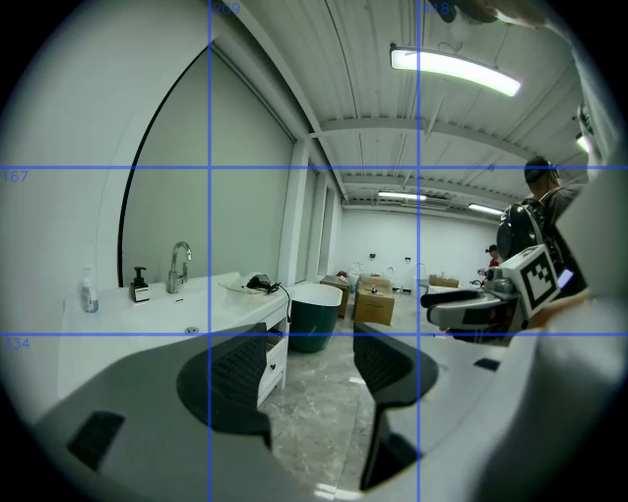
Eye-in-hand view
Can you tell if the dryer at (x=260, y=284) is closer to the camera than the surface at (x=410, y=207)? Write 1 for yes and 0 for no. 1
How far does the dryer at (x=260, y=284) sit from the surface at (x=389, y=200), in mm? 4728mm
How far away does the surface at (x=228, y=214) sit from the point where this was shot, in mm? 1093mm
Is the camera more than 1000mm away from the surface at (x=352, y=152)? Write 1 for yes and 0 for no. 1
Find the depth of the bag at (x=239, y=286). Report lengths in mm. 804mm
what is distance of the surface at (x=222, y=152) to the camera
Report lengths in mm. 920mm
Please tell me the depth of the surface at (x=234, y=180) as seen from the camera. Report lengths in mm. 1093mm
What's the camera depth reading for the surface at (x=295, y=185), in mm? 1880mm
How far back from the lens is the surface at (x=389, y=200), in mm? 4300mm
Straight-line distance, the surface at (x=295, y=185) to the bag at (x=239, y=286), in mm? 1541mm
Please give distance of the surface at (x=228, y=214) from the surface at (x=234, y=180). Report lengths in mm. 292mm
